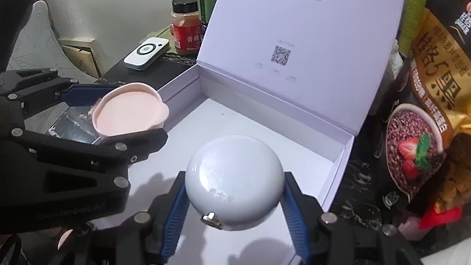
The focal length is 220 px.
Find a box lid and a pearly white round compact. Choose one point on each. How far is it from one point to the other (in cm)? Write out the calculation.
Box lid: pixel (305, 19), depth ~ 20.8 cm
Pearly white round compact: pixel (235, 177), depth ~ 9.5 cm
Gap in the image plane ~ 15.7 cm
Depth gap = 20.8 - 9.5 = 11.3 cm
Distance = sqrt(gap in the image plane**2 + depth gap**2) = sqrt(15.7**2 + 11.3**2) = 19.3 cm
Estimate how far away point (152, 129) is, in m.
0.143
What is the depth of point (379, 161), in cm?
20.8
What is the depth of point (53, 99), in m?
0.119
